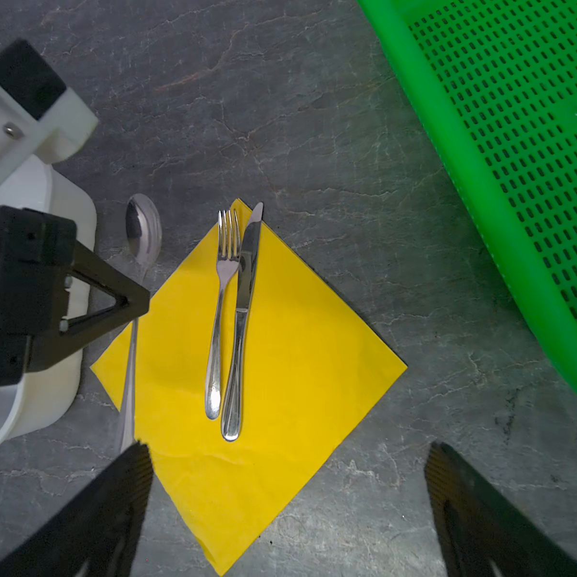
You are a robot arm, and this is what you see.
Does the left side of the frame lie nearer to the green basket at (x=576, y=103) than the right side does?
Answer: no
Which side edge, right or left, would the green basket at (x=576, y=103) leave the frame through if it took the shortest horizontal path out?
Answer: right
